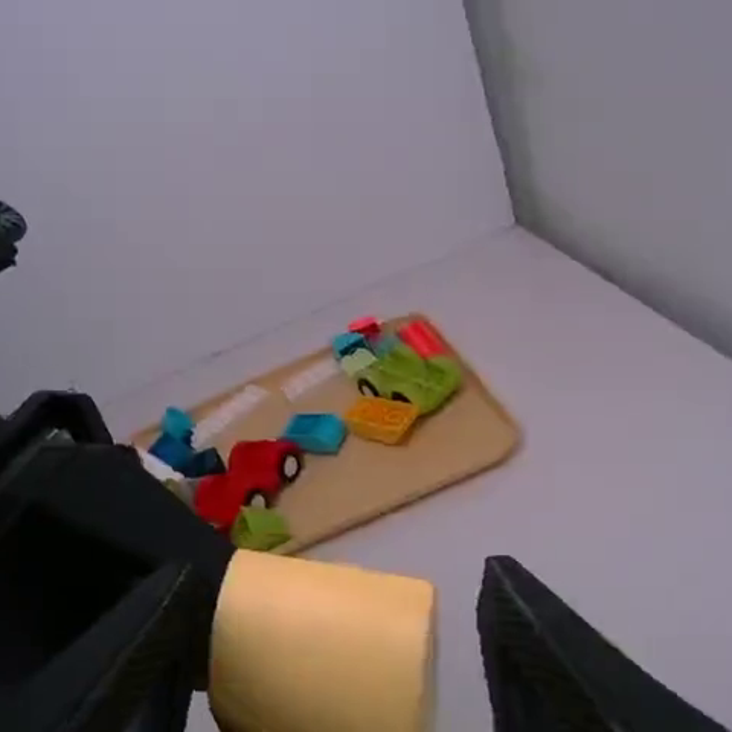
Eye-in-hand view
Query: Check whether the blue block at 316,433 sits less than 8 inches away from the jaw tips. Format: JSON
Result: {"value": false}
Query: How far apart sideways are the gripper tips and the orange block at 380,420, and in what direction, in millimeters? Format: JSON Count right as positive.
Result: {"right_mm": 34}
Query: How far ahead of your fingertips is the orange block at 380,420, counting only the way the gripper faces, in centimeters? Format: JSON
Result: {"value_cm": 37.5}
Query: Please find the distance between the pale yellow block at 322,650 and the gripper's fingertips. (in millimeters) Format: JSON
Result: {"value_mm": 15}
